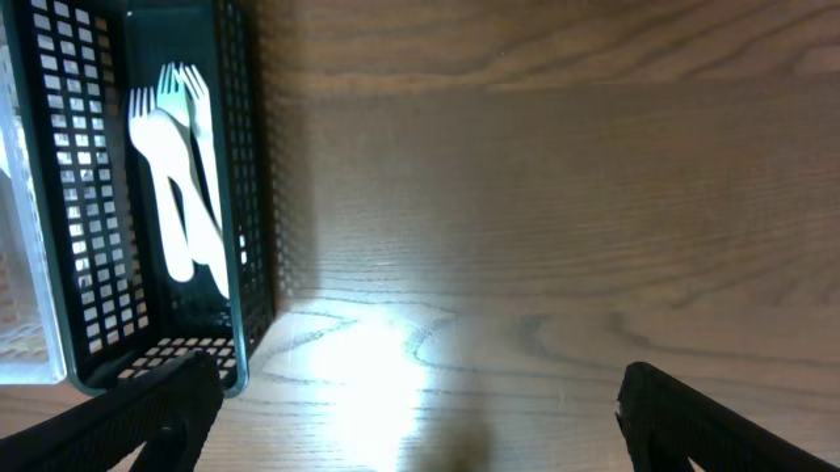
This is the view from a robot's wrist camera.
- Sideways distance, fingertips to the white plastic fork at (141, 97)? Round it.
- 22 cm left.
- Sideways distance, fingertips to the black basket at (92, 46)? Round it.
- 23 cm left.
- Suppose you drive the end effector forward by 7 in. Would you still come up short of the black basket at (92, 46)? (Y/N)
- Y.
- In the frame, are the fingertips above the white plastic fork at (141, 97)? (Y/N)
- N.
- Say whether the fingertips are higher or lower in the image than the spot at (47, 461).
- In the image, the fingertips appear higher than the spot at (47, 461).
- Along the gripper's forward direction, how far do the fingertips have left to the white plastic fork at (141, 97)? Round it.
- The white plastic fork at (141, 97) is 27 cm ahead.
